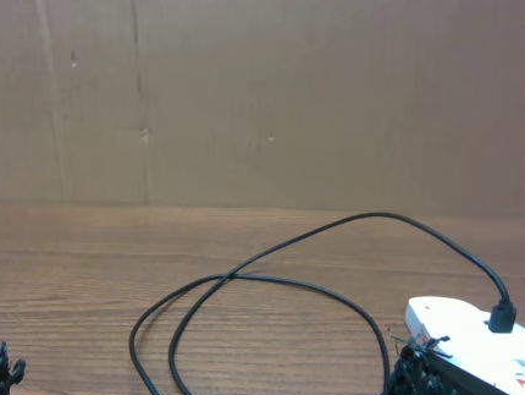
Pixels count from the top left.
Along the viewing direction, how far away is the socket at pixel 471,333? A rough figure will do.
That's 29 centimeters.
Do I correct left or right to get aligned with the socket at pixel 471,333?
Right, judging by the image.
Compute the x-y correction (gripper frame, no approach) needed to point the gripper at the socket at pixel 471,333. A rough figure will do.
Move 20 centimeters right and 13 centimeters down.
